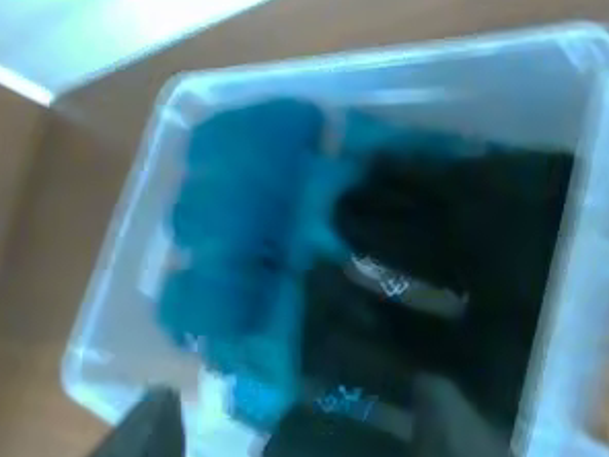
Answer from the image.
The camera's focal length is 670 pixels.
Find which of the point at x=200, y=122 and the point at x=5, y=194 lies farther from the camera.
The point at x=5, y=194.
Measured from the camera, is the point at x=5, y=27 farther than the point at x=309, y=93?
Yes.
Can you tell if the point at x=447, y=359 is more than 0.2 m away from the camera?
Yes.
